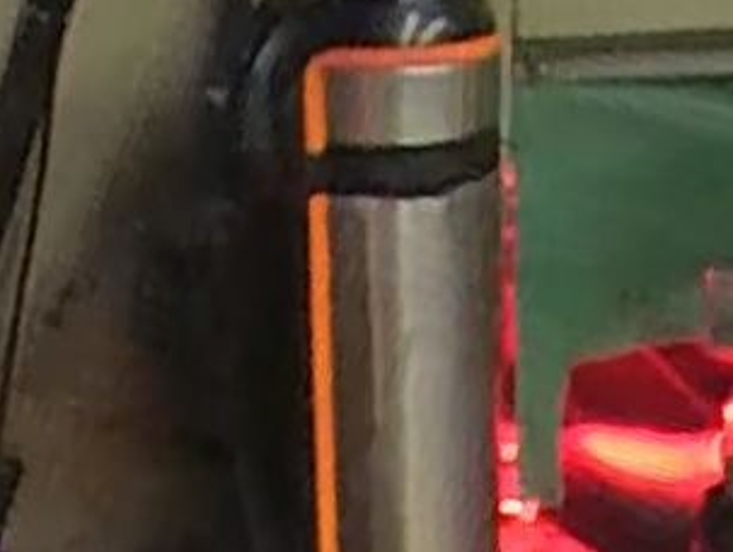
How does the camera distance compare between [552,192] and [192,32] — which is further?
[552,192]

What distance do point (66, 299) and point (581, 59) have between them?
0.259m

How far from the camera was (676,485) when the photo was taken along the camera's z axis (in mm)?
853

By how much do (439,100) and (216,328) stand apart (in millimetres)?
131

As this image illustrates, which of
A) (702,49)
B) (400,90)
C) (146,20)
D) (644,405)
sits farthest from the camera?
(644,405)

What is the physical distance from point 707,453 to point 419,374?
287 mm

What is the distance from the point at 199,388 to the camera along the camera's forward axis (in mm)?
691

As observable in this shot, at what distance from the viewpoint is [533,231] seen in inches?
34.18

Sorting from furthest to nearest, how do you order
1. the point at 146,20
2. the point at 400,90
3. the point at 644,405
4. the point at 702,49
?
the point at 644,405, the point at 702,49, the point at 146,20, the point at 400,90

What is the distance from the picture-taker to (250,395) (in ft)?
2.199

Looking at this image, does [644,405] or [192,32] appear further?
[644,405]

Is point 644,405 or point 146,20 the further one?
point 644,405

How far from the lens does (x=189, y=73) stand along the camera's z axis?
2.165ft

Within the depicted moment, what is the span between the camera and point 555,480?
840 mm

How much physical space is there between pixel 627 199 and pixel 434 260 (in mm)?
220

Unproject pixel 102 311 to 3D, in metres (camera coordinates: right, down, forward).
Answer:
(-0.110, 0.015, 0.720)

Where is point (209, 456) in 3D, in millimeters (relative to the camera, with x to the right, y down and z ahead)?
(-64, 73, 703)

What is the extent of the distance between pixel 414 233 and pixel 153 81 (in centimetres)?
12.7

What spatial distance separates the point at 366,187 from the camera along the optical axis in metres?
0.620

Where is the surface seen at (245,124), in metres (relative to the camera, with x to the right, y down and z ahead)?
(-0.043, -0.053, 0.611)

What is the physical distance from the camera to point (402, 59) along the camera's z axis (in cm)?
61.1

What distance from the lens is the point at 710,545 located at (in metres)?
0.736

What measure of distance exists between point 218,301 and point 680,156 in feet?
0.845
